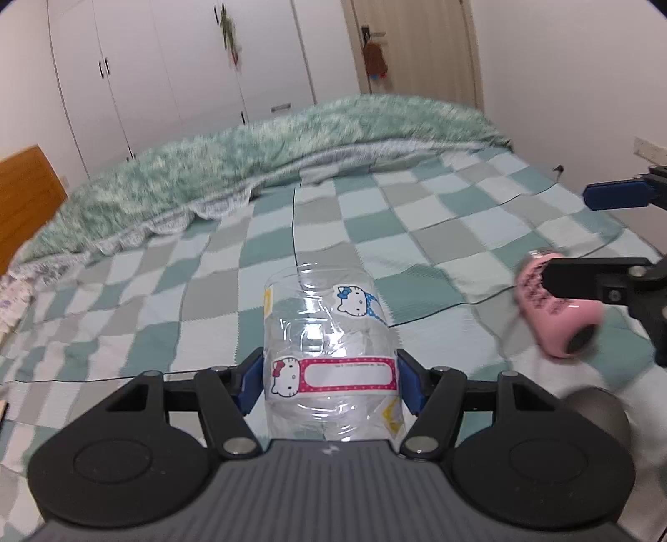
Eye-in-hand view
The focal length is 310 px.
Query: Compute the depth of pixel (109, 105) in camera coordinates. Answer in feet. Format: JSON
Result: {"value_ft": 4.7}
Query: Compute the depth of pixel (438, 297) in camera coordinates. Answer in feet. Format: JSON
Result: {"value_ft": 1.3}
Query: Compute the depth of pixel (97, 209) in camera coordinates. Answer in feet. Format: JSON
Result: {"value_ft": 2.7}
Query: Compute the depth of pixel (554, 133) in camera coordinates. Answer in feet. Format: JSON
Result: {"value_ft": 4.4}
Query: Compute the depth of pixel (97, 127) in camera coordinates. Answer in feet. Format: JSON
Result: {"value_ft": 4.9}
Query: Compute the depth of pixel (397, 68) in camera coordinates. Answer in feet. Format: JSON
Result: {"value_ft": 5.4}
